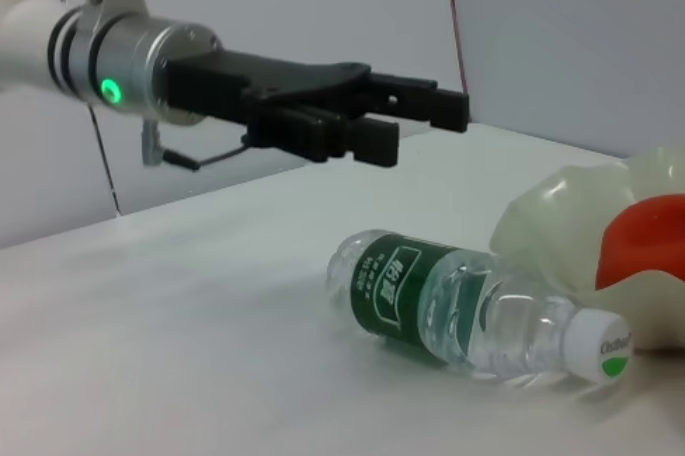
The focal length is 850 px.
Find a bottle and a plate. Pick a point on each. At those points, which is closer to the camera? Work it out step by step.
Bottle: pixel (476, 309), depth ~ 41.9 cm
Plate: pixel (574, 209), depth ~ 54.1 cm
Compare the depths: 41.9 < 54.1
Closer: bottle
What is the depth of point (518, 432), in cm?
39.1
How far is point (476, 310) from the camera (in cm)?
41.8
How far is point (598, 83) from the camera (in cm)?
76.0
